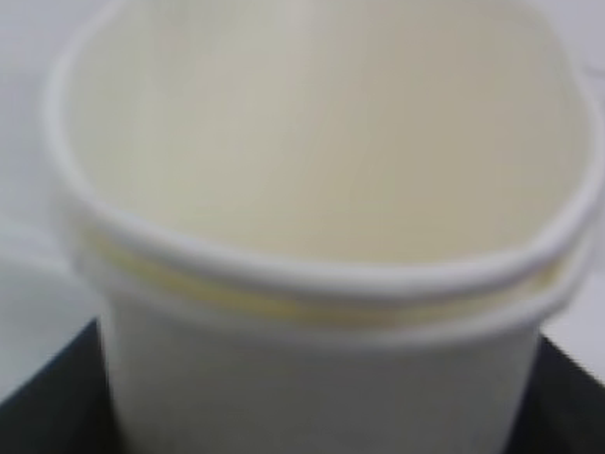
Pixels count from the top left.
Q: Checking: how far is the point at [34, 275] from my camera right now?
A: around 0.232 metres
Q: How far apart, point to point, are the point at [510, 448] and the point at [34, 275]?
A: around 0.177 metres
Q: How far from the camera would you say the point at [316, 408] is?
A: around 0.071 metres
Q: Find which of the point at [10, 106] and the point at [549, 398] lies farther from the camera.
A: the point at [10, 106]
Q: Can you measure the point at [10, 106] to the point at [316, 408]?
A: around 0.257 metres
